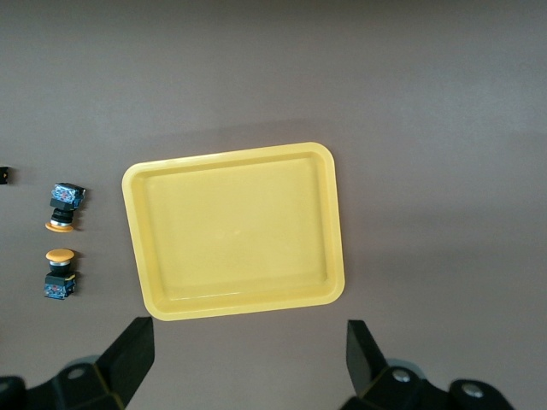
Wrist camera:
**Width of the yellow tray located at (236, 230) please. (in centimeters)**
Around 33.6 centimeters, I'd say.

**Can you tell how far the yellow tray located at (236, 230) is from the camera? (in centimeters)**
That's 55.4 centimeters.

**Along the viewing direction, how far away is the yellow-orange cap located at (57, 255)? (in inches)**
The depth is 21.3 inches.

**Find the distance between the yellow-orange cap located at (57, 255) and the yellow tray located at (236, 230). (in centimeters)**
About 29.8 centimeters apart.

